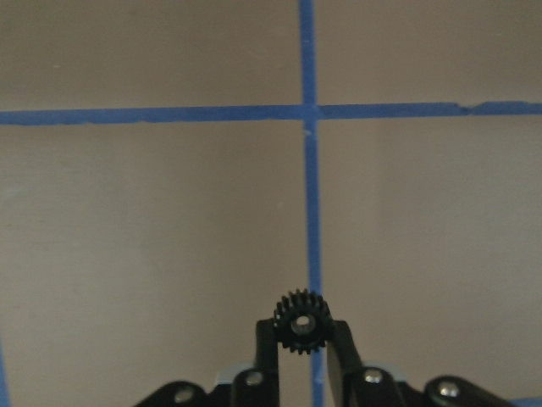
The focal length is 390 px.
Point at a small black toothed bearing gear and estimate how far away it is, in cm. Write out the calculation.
Pixel: (301, 320)
Edges: (294, 292), (310, 351)
Span in the image = sqrt((310 - 294)**2 + (351 - 292)**2) = 61 px
Actual span ~ 2.2 cm
Depth = focal length * actual span / span in the image = 390 * 2.2 / 61 = 14.1 cm
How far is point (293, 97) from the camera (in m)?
0.271
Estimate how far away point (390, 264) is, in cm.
29.2
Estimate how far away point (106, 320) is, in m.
0.285
